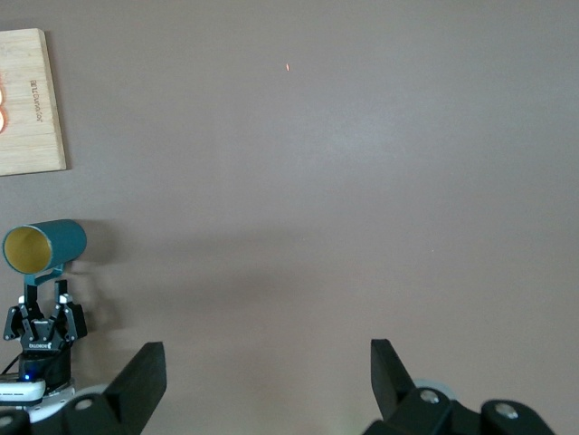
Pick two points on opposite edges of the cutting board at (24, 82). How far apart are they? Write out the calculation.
Actual size ≈ 23.8 cm
Endpoints: (20, 30), (33, 171)
Size in pixels = √((33 − 20)² + (171 − 30)²) = 142 px
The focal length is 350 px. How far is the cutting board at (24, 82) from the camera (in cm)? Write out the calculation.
Depth = focal length × actual size ÷ size in pixels = 350 × 23.8 ÷ 142 = 58.7 cm
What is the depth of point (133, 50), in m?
0.605
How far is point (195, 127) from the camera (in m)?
0.618
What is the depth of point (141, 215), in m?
0.638
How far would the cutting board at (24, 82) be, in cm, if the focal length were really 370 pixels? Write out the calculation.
Depth = focal length × actual size ÷ size in pixels = 370 × 23.8 ÷ 142 = 62.0 cm
